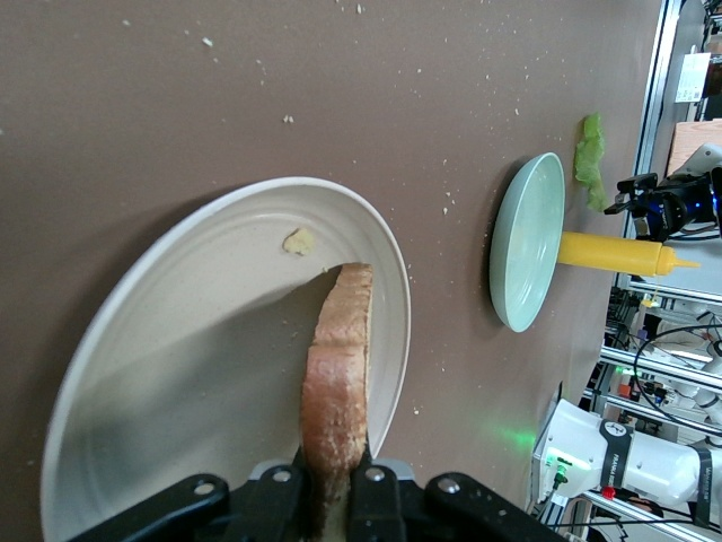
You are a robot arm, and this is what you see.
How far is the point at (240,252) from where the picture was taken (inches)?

7 in

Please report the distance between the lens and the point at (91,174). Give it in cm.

14 cm

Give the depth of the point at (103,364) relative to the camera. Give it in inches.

6 in

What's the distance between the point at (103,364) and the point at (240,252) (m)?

0.07 m

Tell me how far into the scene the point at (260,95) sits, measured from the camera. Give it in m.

0.19 m

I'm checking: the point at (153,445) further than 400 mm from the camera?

nope

